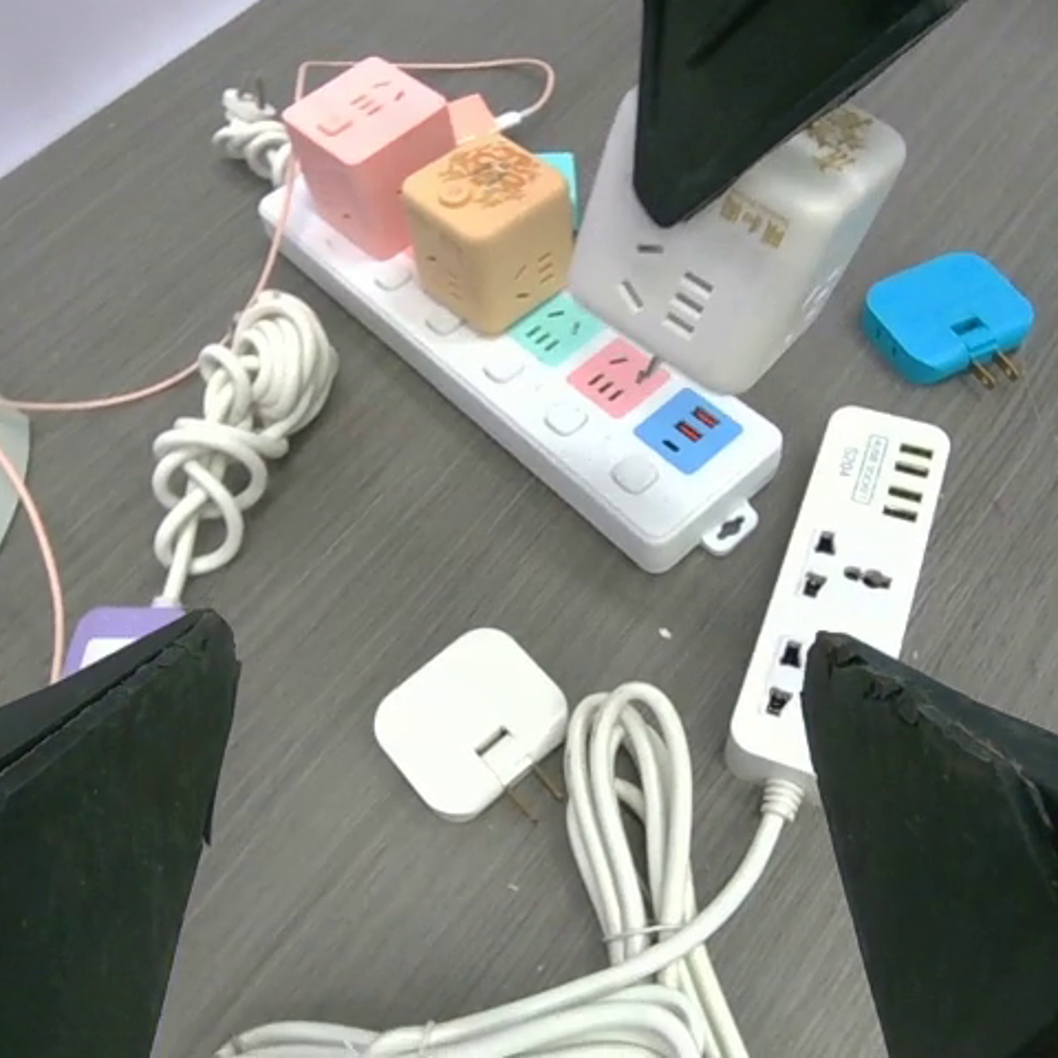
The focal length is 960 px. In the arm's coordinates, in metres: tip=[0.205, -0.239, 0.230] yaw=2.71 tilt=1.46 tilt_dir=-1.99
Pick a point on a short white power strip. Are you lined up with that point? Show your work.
Short white power strip: at (845, 585)
Spot straight below the gripper: (593, 921)
Gap right in the picture ≈ 0.099 m
Gap up in the picture ≈ 0.112 m
Picture right, in the arm's axes = (cos(yaw), sin(yaw)) = (cos(2.71), sin(2.71)) = (-0.908, 0.418)
Picture up, in the arm's axes = (-sin(yaw), cos(yaw)) = (-0.418, -0.908)
Move = gap right · picture right + gap up · picture up = 0.099 · (-0.908, 0.418) + 0.112 · (-0.418, -0.908) = (-0.137, -0.060) m
New position = tip + move = (0.205, -0.239) + (-0.137, -0.060) = (0.068, -0.299) m
Length of the move = √((-0.137)² + (-0.060)²) = 0.150 m
Lined up (within 0.02 m)? 0.150 ≥ 0.02, so no
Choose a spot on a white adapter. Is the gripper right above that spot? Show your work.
White adapter: at (715, 285)
Spot straight below the gripper: (593, 921)
Gap right in the picture ≈ 0.043 m
Gap up in the picture ≈ 0.105 m
Picture right, in the arm's axes = (cos(yaw), sin(yaw)) = (cos(2.71), sin(2.71)) = (-0.908, 0.418)
Picture up, in the arm's axes = (-sin(yaw), cos(yaw)) = (-0.418, -0.908)
Move = gap right · picture right + gap up · picture up = 0.043 · (-0.908, 0.418) + 0.105 · (-0.418, -0.908) = (-0.083, -0.077) m
New position = tip + move = (0.205, -0.239) + (-0.083, -0.077) = (0.122, -0.316) m
Length of the move = √((-0.083)² + (-0.077)²) = 0.113 m
Lined up (within 0.02 m)? 0.113 ≥ 0.02, so no
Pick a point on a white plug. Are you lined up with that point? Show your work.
White plug: at (477, 715)
Spot straight below the gripper: (593, 921)
Gap right in the picture ≈ -0.040 m
Gap up in the picture ≈ 0.073 m
Picture right, in the arm's axes = (cos(yaw), sin(yaw)) = (cos(2.71), sin(2.71)) = (-0.908, 0.418)
Picture up, in the arm's axes = (-sin(yaw), cos(yaw)) = (-0.418, -0.908)
Move = gap right · picture right + gap up · picture up = -0.040 · (-0.908, 0.418) + 0.073 · (-0.418, -0.908) = (0.006, -0.083) m
New position = tip + move = (0.205, -0.239) + (0.006, -0.083) = (0.211, -0.322) m
Length of the move = √(0.006² + (-0.083)²) = 0.083 m
Lined up (within 0.02 m)? 0.083 ≥ 0.02, so no
